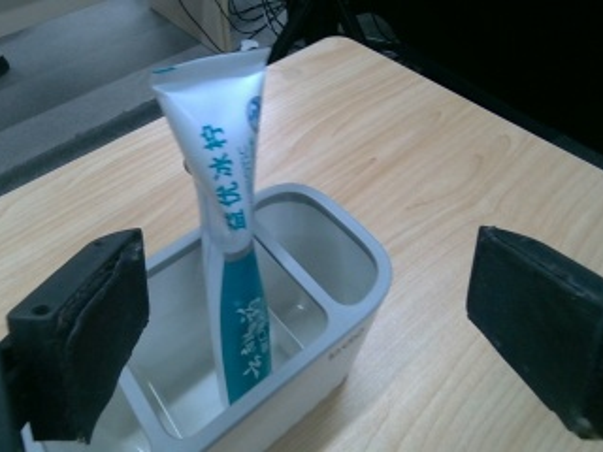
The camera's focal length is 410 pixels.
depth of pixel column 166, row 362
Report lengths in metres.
0.224 m

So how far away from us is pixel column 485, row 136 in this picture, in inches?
15.7 in

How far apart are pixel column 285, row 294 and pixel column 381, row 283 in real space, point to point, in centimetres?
4.5 cm

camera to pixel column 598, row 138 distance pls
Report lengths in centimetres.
111.1 cm

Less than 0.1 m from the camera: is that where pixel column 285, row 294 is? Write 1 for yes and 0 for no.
0

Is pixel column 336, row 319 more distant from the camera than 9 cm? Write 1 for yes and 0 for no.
1

